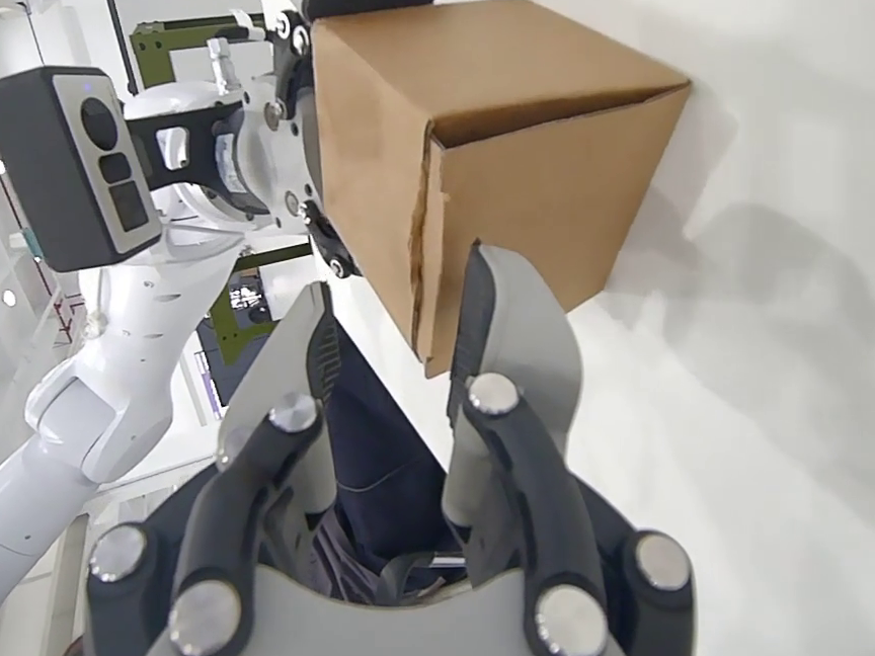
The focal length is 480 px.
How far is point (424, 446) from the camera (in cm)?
74.1
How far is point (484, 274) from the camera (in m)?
0.11
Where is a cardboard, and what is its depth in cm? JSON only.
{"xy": [501, 123], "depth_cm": 11.1}
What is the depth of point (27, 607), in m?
4.14
